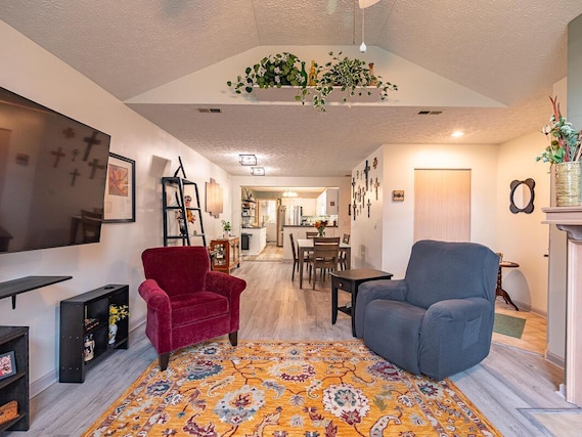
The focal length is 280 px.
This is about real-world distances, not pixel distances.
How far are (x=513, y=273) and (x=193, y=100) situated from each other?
4.80 metres

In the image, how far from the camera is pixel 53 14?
185 cm

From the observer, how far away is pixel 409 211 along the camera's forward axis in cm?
437

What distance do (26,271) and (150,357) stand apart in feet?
3.93

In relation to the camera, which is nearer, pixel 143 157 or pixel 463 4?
pixel 463 4

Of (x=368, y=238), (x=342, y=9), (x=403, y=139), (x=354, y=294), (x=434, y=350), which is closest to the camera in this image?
(x=434, y=350)

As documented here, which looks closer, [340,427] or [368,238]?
[340,427]

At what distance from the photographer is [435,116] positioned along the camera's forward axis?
10.4 feet

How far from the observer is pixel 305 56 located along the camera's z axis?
2.91 m

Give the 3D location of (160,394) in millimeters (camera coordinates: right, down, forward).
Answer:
(-912, 1227, 1993)

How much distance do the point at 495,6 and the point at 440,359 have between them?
2572mm

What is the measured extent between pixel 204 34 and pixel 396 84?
1894 millimetres

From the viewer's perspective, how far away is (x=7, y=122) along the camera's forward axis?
152 cm

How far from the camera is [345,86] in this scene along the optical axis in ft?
8.66

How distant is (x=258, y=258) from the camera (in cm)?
875

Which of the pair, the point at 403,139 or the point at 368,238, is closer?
the point at 403,139

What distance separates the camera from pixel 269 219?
1306 centimetres

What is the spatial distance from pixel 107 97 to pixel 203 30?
1142 millimetres

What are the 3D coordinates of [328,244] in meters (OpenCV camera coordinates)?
(0.65, 0.44, 4.89)

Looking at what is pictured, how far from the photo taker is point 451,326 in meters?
2.07

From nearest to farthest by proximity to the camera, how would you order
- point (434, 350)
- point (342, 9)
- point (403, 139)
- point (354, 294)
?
point (434, 350) → point (342, 9) → point (354, 294) → point (403, 139)

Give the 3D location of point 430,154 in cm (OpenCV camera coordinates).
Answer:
(215, -99, 438)

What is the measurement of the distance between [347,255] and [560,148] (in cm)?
385
